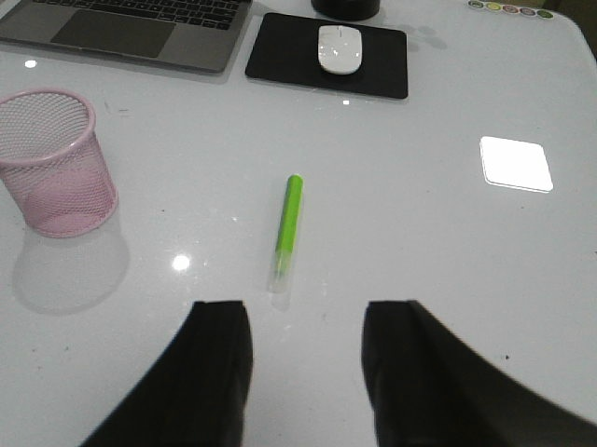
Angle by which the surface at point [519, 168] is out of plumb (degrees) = 89
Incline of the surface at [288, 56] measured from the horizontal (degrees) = 0
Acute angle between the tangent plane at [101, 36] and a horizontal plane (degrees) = 0
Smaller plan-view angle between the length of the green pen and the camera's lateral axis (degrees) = 83
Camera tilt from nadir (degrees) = 37
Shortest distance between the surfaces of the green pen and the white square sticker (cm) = 21
